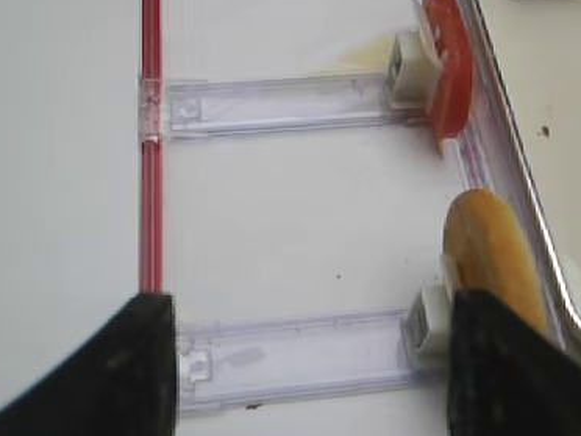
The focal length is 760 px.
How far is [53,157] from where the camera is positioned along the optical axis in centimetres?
39.7

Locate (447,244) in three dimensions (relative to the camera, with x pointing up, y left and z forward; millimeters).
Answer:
(-11, -68, 332)

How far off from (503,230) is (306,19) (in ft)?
0.717

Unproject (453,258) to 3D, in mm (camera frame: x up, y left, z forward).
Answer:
(-17, -69, 321)

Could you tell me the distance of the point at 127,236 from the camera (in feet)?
1.232

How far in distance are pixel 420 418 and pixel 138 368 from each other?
258 millimetres

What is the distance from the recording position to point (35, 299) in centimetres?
36.0

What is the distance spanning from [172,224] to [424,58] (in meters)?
0.148

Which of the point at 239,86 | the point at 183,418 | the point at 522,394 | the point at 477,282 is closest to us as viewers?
the point at 522,394

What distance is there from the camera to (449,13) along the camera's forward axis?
1.209 feet

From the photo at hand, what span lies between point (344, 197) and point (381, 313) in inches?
2.50

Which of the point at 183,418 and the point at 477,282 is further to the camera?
the point at 183,418

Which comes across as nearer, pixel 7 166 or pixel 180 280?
pixel 180 280

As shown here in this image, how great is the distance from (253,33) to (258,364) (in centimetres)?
19.5

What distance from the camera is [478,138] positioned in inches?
15.84

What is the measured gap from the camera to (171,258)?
37.0 cm

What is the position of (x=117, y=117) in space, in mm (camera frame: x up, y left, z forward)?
(53, 92, 408)

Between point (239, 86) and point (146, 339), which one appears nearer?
point (146, 339)

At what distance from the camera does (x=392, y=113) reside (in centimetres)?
41.0

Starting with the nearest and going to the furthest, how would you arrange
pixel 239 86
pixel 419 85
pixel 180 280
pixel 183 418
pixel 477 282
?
pixel 477 282, pixel 183 418, pixel 180 280, pixel 419 85, pixel 239 86

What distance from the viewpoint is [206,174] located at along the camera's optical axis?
393 millimetres

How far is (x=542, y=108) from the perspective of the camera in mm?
413

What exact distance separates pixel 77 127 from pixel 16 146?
32mm
